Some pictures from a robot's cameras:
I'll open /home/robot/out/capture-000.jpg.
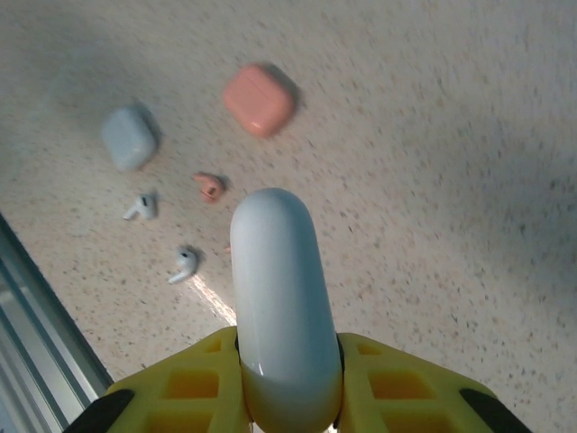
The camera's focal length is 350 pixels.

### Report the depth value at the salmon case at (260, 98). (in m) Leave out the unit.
0.267

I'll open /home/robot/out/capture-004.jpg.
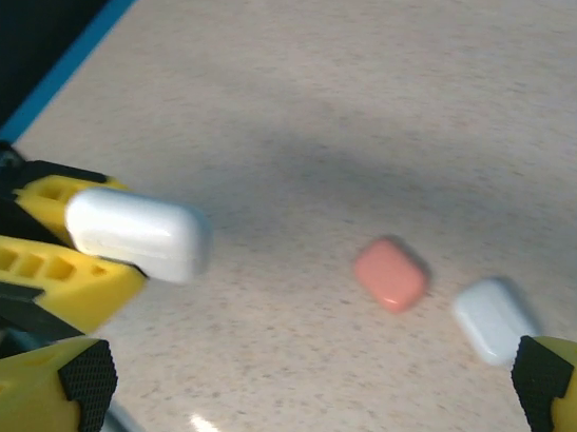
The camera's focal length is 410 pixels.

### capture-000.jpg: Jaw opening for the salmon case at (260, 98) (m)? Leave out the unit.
0.057

